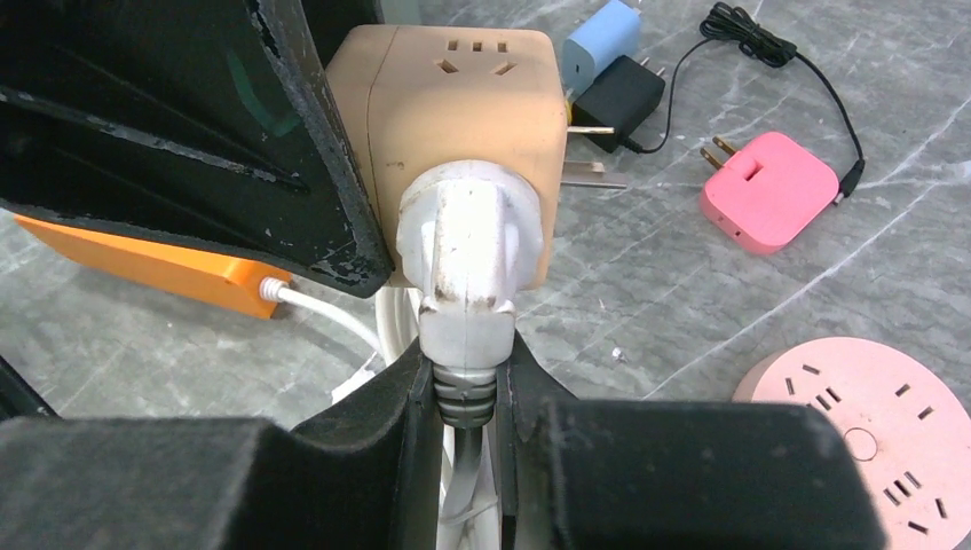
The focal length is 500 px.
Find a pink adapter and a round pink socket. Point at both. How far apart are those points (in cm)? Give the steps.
Pink adapter: at (770, 189), depth ≈ 28.3 cm
Round pink socket: at (887, 403), depth ≈ 22.9 cm
Offset in the image plane ≈ 11.2 cm
Depth offset = 28.3 − 22.9 = 5.4 cm
Total distance = √(offset in the image plane² + depth offset²) = √(11.2² + 5.4²) = 12.4 cm
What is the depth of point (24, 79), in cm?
7.5
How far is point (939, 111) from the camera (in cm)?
30.4
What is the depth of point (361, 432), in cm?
7.1
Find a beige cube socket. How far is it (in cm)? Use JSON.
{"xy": [447, 92], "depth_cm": 10.9}
